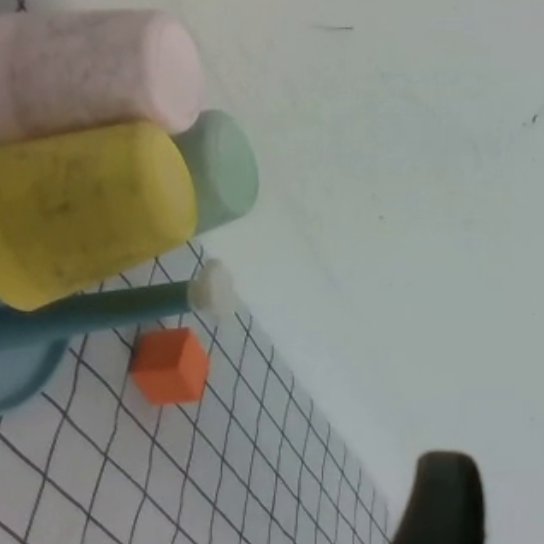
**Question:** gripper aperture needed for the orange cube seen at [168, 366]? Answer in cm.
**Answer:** 5.4 cm

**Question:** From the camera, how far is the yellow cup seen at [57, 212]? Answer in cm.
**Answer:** 49.0 cm

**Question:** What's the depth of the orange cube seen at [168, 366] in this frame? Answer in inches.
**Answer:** 28.7 in

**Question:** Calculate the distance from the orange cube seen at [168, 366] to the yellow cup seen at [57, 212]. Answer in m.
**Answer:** 0.255 m

